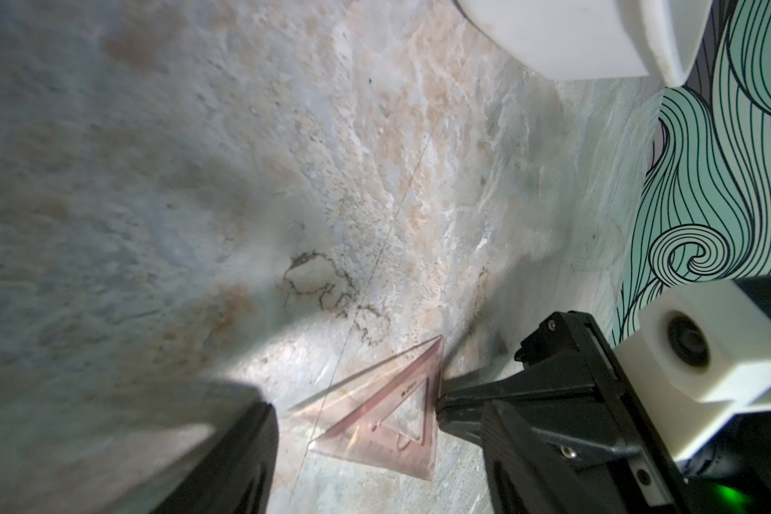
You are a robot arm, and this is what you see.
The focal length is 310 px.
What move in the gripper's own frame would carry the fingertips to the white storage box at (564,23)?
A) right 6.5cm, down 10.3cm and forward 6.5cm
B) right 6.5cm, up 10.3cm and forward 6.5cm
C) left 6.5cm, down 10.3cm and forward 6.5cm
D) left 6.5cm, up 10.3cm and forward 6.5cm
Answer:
B
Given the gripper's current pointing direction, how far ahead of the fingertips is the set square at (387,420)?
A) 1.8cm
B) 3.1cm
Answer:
B
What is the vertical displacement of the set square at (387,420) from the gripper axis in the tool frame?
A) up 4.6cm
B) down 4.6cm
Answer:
B
